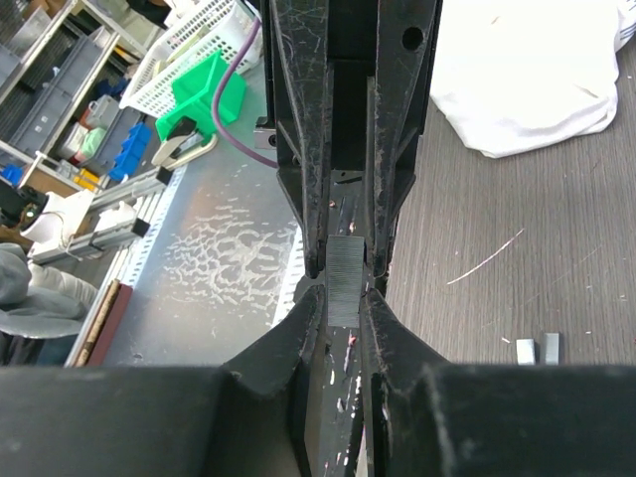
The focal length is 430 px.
Which is closest to the camera between pixel [33, 80] and pixel [199, 252]? Tell me briefly.
Pixel [199, 252] is closer.
Between pixel [33, 80] and pixel [199, 252], how far is it in meters? Round it. Tell me briefly.
Best guess: 3.9 meters.
Camera-to-pixel [106, 94] range in meters? Round it. Tell me briefly.
Maybe 3.9 meters.
Estimate the distance from the camera to pixel [136, 165]. Report lengths in meters. Round it. Tell me briefly.
3.5 meters or so.
Using depth, how far is pixel [230, 184] from pixel [106, 94] in meters? Round it. Tell me briefly.
Close to 3.8 meters.
farther from camera: pixel [56, 186] than pixel [230, 184]?
Yes.
distance pixel [594, 436] and pixel [56, 186]
Report lengths in meters. Round it. Tell me briefly.
Roughly 3.9 meters.
